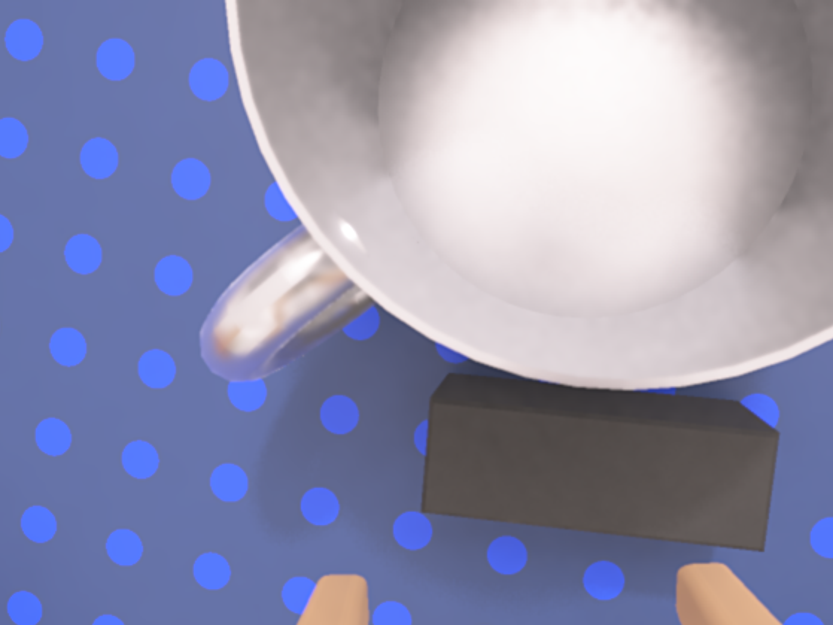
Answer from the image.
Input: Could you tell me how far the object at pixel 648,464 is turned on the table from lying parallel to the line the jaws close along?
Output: 7°
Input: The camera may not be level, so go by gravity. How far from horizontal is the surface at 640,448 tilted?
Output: 0°
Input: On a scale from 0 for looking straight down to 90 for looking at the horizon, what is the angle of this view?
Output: 9°
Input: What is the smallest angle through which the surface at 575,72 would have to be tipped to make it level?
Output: 0°
